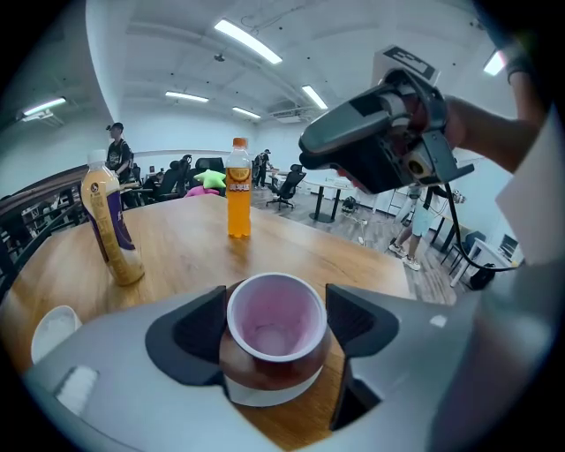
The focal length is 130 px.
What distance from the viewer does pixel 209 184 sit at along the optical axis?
129.4cm

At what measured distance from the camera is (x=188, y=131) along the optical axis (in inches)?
150.34

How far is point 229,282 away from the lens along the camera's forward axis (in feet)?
0.681

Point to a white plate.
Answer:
(264, 394)

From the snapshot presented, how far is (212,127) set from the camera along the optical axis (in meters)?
4.427

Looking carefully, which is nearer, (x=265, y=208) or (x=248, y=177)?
(x=248, y=177)

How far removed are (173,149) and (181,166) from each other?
12.793ft

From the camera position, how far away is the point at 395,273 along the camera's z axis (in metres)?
0.245

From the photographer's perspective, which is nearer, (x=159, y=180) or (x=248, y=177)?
(x=248, y=177)

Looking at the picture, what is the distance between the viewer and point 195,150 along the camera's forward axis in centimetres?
437.7

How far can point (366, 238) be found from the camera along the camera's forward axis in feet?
7.183

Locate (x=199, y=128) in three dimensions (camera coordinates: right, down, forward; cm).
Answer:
(-311.9, -375.8, 408.6)

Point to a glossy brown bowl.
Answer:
(270, 370)

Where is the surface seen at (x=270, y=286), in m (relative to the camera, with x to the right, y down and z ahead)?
(-0.009, 0.060, 0.120)

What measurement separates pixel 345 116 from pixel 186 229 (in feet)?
1.472

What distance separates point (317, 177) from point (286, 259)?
5412 millimetres

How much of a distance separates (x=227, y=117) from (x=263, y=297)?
6.910 metres

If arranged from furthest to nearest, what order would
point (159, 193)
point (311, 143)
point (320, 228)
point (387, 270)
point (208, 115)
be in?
point (208, 115)
point (320, 228)
point (159, 193)
point (387, 270)
point (311, 143)

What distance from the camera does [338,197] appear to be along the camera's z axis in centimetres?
269.9
